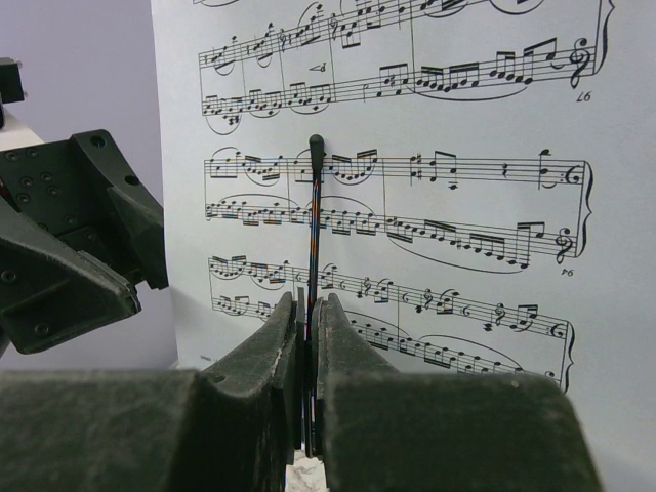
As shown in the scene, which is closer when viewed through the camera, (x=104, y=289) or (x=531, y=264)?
(x=531, y=264)

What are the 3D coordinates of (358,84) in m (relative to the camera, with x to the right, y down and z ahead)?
(0.009, -0.058, 0.140)

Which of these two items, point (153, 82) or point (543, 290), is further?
point (153, 82)

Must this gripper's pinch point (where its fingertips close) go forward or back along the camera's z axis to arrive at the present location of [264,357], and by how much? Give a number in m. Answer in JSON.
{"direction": "back", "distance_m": 0.064}

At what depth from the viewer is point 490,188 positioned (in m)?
0.119

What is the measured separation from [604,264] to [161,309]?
91.3 centimetres

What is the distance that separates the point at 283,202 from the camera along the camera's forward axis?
0.550 feet

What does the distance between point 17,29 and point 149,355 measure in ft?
2.131

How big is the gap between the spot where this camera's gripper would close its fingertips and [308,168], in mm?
51

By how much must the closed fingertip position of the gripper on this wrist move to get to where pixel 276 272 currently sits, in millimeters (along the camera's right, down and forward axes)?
(-18, -9, 29)

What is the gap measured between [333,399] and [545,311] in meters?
0.105

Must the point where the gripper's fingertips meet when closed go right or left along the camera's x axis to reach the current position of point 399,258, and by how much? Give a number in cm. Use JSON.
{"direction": "right", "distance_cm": 3.0}

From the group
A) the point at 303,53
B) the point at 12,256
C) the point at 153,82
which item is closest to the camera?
the point at 303,53

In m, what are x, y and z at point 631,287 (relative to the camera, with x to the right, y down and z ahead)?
(0.079, 0.010, 0.104)

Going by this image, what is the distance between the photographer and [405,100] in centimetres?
13.1

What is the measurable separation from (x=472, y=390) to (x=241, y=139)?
0.160 m

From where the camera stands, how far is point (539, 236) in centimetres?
11.5

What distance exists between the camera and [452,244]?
0.426ft

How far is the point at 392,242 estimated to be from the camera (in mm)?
143

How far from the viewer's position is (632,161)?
10.0 cm

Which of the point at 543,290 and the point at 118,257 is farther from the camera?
the point at 118,257

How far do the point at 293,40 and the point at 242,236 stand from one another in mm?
84

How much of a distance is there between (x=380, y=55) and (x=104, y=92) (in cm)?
73.3

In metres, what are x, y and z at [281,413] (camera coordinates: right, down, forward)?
(-0.010, 0.034, 0.084)

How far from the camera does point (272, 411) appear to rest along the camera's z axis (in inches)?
2.90

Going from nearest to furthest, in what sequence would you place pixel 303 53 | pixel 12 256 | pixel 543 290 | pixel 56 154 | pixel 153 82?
pixel 543 290, pixel 303 53, pixel 12 256, pixel 56 154, pixel 153 82

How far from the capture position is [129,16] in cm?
69.1
